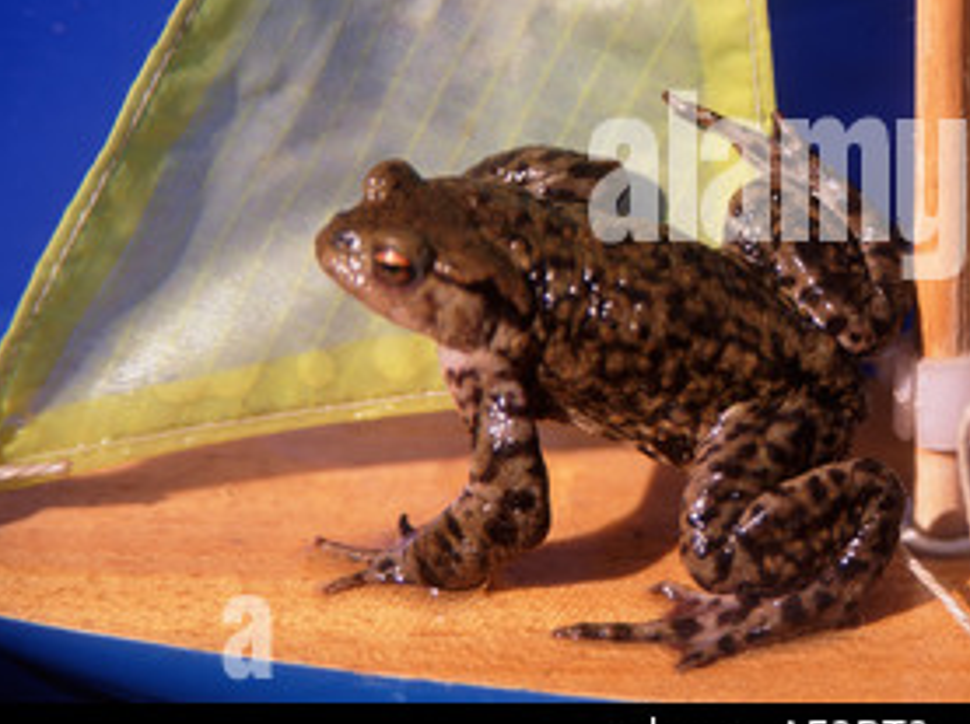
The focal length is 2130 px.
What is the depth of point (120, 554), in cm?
24.0
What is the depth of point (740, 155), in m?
0.240
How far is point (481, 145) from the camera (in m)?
0.235
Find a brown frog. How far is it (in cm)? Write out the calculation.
Pixel: (646, 379)
Edge pixels: (344, 211), (898, 526)
Apparent span = sqrt((898 - 344)**2 + (526 - 211)**2) = 637 px
Physical span ~ 6.9 cm
Distance = focal length * physical span / apparent span = 2130 * 6.9 / 637 = 23.1 cm
